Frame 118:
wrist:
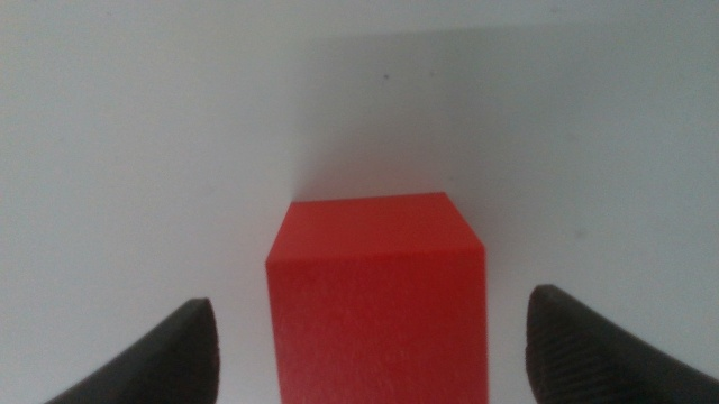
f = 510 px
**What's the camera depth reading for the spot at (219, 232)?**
around 16.8 cm

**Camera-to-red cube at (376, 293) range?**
around 11.0 cm

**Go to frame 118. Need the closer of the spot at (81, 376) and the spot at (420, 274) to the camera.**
the spot at (420, 274)

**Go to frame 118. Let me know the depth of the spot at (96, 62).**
around 15.6 cm

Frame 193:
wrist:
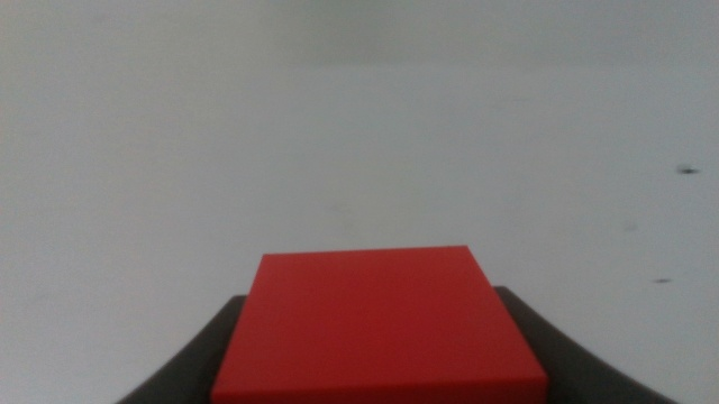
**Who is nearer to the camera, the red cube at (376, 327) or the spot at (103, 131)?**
the red cube at (376, 327)

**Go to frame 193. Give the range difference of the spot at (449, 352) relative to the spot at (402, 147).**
around -14.9 cm

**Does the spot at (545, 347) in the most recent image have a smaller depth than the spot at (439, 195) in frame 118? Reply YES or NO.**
YES

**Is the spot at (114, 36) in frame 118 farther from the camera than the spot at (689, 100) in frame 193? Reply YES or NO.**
NO

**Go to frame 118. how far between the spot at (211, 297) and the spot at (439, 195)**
around 8.3 cm

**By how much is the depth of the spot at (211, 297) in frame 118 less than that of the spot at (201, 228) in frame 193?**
5.8 cm

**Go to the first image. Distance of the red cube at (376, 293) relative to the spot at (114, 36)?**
around 11.4 cm

